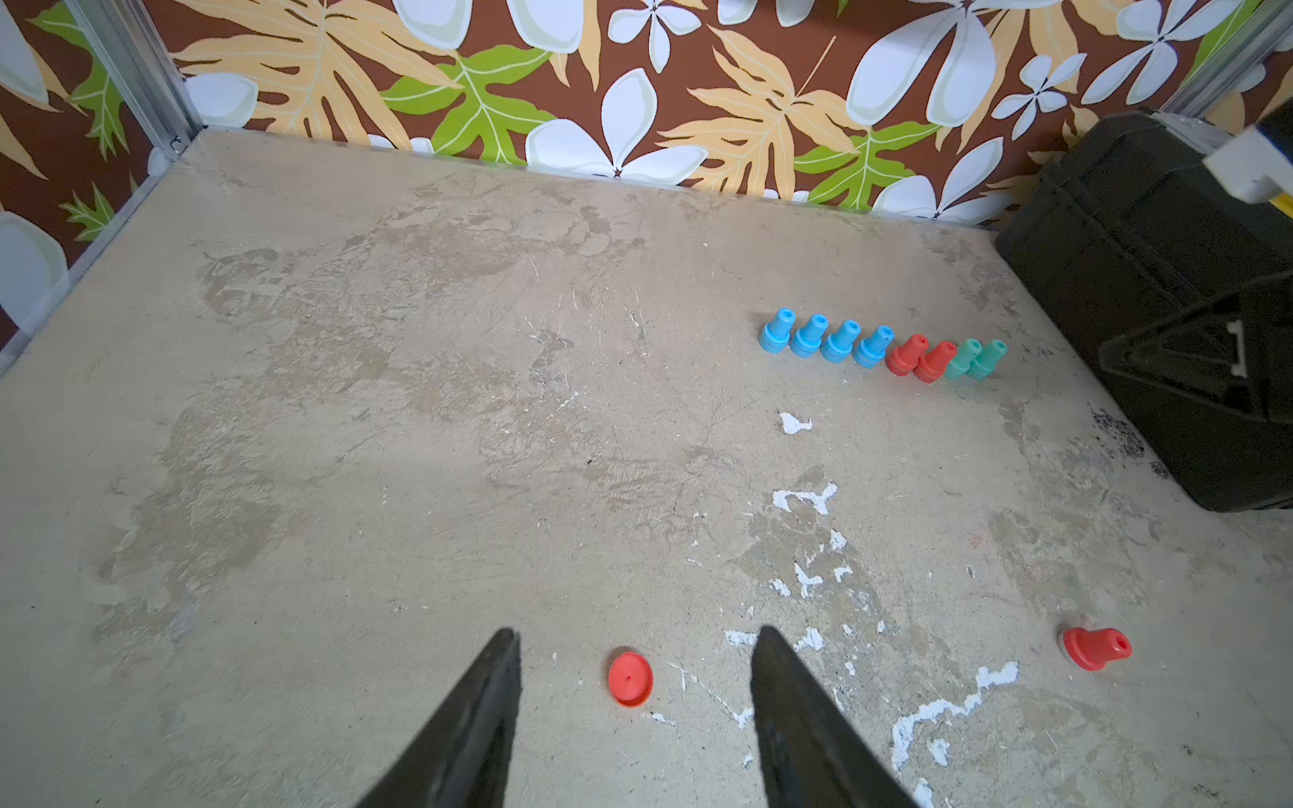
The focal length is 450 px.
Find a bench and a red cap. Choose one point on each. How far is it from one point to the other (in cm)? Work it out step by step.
Bench: at (349, 455), depth ≈ 30.8 cm
Red cap: at (631, 680), depth ≈ 26.7 cm
Offset in the image plane ≈ 22.6 cm
Depth offset = 30.8 - 26.7 = 4.1 cm
Total distance = √(offset in the image plane² + depth offset²) = √(22.6² + 4.1²) = 23.0 cm
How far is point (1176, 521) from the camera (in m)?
0.43
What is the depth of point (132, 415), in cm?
29.4
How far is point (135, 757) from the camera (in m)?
0.21
